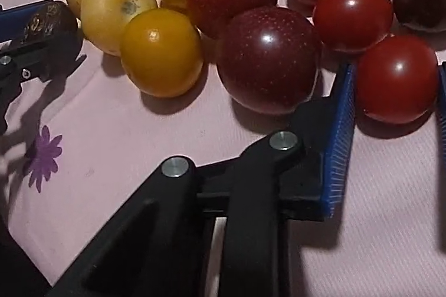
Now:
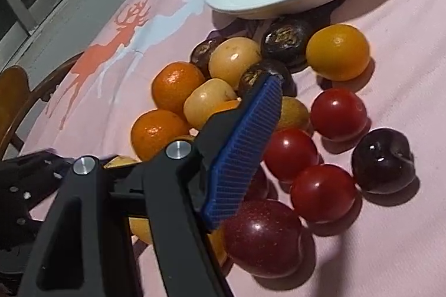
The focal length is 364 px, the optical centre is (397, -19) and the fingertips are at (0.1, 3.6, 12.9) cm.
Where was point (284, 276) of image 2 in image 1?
[293, 109]
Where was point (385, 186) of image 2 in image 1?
[436, 19]
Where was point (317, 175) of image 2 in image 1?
out of view
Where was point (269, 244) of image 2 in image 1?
[286, 61]
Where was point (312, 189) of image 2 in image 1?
[345, 7]
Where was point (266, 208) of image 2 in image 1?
[288, 16]
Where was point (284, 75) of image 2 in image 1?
out of view
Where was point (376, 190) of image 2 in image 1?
[417, 24]
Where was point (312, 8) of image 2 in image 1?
out of view
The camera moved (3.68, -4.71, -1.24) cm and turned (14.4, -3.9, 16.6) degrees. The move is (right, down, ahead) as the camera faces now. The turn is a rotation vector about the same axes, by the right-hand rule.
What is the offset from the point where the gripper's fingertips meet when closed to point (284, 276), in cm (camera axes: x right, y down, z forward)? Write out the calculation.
Same point in image 1: (293, 109)
Lens distortion: too large to triangulate
Depth ≈ 11.2 cm
Right of the camera ≈ -4.9 cm
Down from the camera ≈ 12.7 cm
From the fingertips = (right, down, depth) − fingertips = (-4.9, 12.7, 11.2) − (0.1, 3.6, 12.9) = (-5.0, 9.1, -1.7) cm
If I closed now, would that point be between the fingertips? no
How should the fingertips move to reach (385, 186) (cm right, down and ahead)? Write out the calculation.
Same point in image 1: (436, 19)
Lens distortion: significant, but it mostly cancels in the depth
Without the rotation = (436, 19) rotated by (-14.4, 3.9, -16.6) degrees = (488, 98)
Disparity in x = 488 − 385 = 103 px
Pixels from centre = 488 − 397 = 91 px
Depth = (focal length × move right − pixels from centre × move ahead) ÷ disparity = (364 × 3.68 − 91 × (-1.24)) ÷ 103 = (1339.52 − (-112.84)) ÷ 103 = 1452.36 ÷ 103 = 14.1 cm
Right of the camera ≈ -0.5 cm
Down from the camera ≈ 8.9 cm
From the fingertips = (right, down, depth) − fingertips = (-0.5, 8.9, 14.1) − (0.1, 3.6, 12.9) = (-0.6, 5.3, 1.2) cm
If I closed now, would that point be between the fingertips? no
